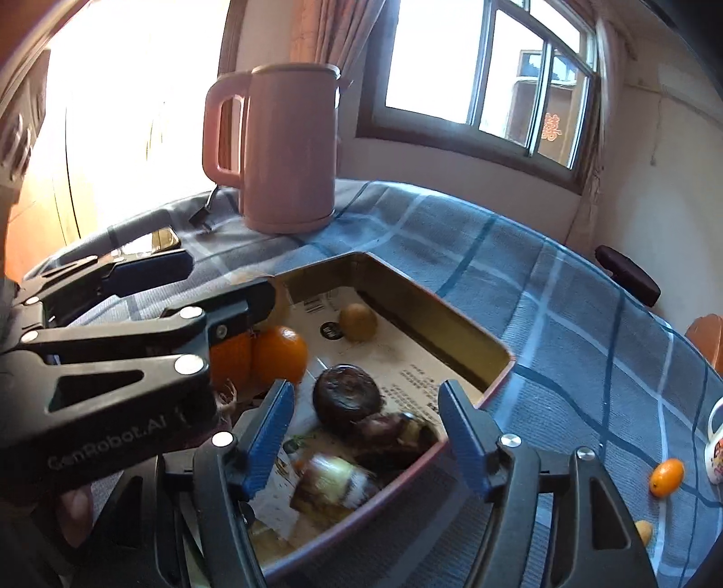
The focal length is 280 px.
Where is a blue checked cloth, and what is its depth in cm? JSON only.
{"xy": [561, 338], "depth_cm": 22.5}
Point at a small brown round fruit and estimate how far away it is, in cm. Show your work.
Position in the image: (357, 319)
Opposite edges: (338, 322), (377, 322)
Size in the image = 377 − 338 = 39 px
Real size ≈ 2.8 cm
Distance from the camera = focal length × real size ÷ size in the image = 280 × 2.8 ÷ 39 = 20.1 cm
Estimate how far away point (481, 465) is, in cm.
6.6
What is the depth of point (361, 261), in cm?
22.5
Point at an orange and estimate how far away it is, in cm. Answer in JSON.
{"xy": [279, 354], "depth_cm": 15.0}
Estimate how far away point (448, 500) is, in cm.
11.9
